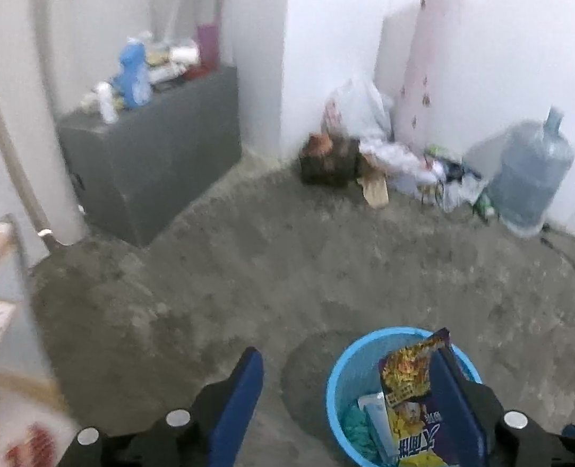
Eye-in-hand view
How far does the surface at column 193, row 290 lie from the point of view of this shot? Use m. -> 0.810 meters.
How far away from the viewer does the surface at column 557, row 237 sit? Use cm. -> 98.4 centimeters.
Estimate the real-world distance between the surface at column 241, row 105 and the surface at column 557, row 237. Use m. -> 1.343 meters.
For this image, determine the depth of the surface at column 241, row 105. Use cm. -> 116.9 centimeters.
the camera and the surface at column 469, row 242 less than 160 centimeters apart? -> Yes.
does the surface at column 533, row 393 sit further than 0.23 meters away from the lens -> Yes.
